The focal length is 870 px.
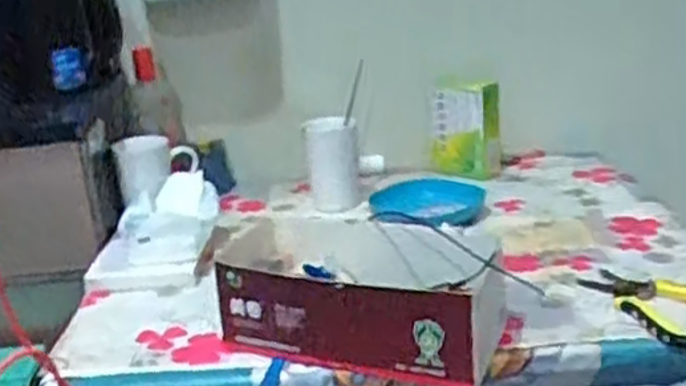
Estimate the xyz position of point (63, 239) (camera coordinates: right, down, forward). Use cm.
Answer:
(-32.9, 5.4, 100.5)

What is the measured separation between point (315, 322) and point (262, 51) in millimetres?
555

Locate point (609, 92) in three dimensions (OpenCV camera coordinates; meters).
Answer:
(0.327, -0.124, 1.077)

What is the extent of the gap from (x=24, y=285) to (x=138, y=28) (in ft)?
1.359

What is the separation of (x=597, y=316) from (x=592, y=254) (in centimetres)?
14.2

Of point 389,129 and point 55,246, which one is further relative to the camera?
point 389,129

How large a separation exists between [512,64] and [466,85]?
120 millimetres

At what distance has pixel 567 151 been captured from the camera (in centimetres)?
126.0

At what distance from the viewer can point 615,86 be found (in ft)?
3.486

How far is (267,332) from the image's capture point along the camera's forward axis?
2.629 feet

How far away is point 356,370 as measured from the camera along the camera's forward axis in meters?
0.782

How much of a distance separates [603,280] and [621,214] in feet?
0.608

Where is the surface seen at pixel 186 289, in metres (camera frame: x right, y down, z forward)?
(-0.176, 0.109, 0.965)

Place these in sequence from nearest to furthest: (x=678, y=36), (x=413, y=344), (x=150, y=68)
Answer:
(x=413, y=344)
(x=678, y=36)
(x=150, y=68)

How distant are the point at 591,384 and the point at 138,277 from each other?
1.616 ft

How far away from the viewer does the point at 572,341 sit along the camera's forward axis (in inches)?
31.33

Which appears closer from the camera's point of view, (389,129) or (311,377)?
(311,377)

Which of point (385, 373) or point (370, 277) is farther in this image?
point (370, 277)

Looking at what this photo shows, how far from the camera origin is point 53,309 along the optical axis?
104.7cm

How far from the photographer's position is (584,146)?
1.251 meters

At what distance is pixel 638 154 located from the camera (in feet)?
4.208

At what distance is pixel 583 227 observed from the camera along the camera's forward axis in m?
1.020

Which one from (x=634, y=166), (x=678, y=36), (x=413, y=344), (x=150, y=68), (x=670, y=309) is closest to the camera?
(x=413, y=344)
